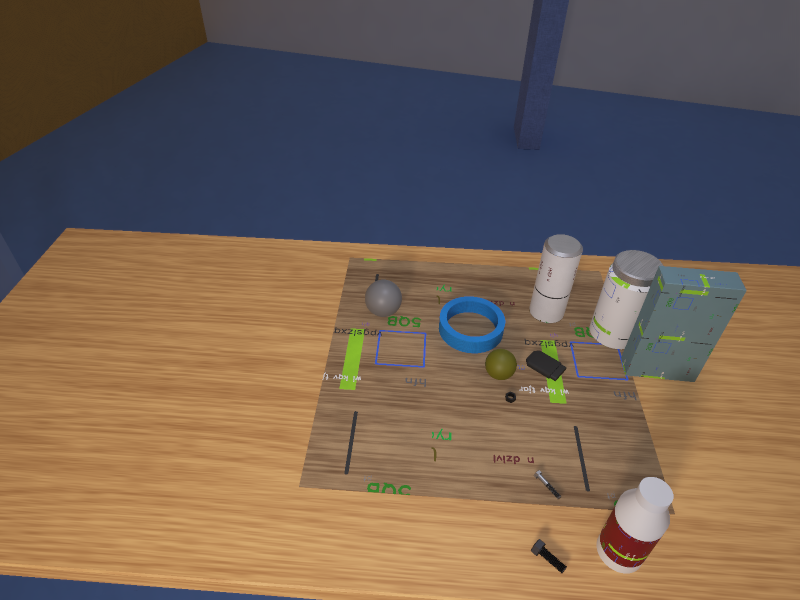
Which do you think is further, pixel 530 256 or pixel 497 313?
pixel 530 256

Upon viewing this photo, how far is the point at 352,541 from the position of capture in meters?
0.605

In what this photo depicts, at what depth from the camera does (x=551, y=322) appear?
33.53 inches

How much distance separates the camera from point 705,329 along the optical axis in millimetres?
710

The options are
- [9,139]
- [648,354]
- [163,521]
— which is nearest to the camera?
[163,521]

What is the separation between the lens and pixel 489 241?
2.493 meters

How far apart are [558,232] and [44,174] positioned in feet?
8.445

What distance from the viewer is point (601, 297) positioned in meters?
0.795

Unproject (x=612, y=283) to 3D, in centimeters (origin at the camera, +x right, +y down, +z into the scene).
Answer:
(28.8, -2.2, 76.0)

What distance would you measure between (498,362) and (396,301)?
0.180 m

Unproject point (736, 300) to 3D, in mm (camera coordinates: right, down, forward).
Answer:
(404, 1, 674)

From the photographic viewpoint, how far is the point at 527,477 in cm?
66.4

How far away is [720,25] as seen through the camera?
132.13 inches

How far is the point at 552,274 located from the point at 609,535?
355mm

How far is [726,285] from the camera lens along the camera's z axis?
0.668 metres

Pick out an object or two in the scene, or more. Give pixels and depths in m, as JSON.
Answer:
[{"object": "jar", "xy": [623, 297], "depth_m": 0.754}]

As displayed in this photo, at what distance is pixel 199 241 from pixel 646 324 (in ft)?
2.438

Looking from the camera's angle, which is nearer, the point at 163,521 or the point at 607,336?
the point at 163,521
